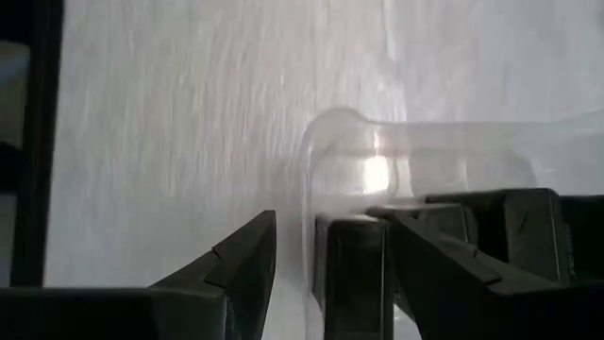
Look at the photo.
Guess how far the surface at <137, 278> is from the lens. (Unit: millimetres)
209 mm
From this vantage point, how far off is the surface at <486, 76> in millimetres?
238 mm
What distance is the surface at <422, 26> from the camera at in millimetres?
237 mm
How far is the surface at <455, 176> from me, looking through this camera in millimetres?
229 mm
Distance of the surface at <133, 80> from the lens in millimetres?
220 mm
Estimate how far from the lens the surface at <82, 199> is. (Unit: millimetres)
211 mm
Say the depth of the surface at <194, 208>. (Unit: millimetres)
215 mm
